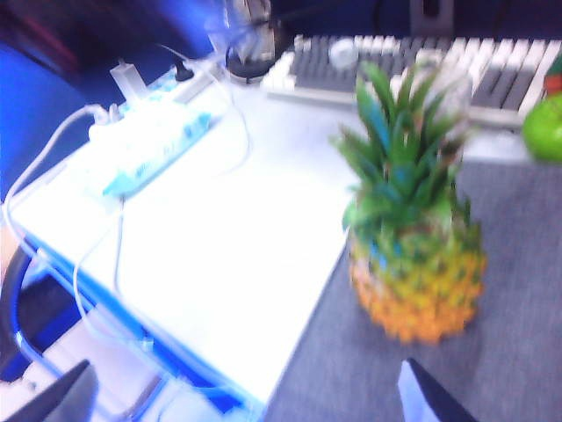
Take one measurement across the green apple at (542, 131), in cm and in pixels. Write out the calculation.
True size ≈ 6.3 cm
Edges: (542, 102), (542, 159)
Size in the image = 159 − 102 = 57 px
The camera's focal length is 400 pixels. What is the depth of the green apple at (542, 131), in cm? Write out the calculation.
Depth = focal length × true size / size in the image = 400 × 6.3 / 57 = 44.2 cm
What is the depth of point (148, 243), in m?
0.535
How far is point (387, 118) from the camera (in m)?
0.225
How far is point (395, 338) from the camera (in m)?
0.345
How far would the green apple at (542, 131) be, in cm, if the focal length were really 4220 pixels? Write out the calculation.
Depth = focal length × true size / size in the image = 4220 × 6.3 / 57 = 466.4 cm
